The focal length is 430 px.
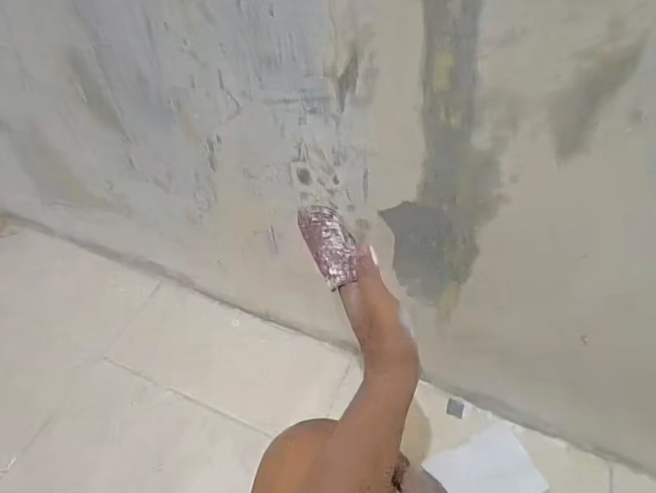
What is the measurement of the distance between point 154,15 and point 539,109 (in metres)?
0.341

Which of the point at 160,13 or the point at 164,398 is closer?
the point at 160,13

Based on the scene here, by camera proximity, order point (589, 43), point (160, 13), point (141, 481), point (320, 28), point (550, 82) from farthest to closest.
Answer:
point (141, 481) → point (160, 13) → point (320, 28) → point (550, 82) → point (589, 43)

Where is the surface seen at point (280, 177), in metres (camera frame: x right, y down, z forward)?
(-0.053, -0.077, 0.478)

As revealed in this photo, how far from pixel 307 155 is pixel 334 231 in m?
0.088

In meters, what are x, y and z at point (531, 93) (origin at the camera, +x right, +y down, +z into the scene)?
(0.144, -0.108, 0.301)

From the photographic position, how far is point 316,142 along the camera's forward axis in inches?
16.44

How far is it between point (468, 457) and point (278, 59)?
1.918 ft

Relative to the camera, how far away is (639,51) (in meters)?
0.255

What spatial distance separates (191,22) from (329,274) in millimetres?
257

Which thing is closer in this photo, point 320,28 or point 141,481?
point 320,28

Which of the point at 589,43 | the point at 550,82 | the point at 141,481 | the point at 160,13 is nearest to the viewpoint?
the point at 589,43

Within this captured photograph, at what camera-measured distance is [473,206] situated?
397 millimetres

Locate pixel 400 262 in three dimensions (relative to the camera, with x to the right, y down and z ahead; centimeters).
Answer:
(8.4, 1.8, 49.7)

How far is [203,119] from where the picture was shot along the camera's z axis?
0.466 metres

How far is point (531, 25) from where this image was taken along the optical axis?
271mm

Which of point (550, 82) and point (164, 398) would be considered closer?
point (550, 82)

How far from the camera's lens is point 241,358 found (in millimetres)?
758

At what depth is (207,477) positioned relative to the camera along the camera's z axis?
2.312 feet

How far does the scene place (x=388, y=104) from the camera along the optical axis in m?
0.358

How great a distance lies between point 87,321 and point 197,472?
0.343m

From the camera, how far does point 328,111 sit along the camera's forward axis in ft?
1.267

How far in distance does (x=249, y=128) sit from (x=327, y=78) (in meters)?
0.119
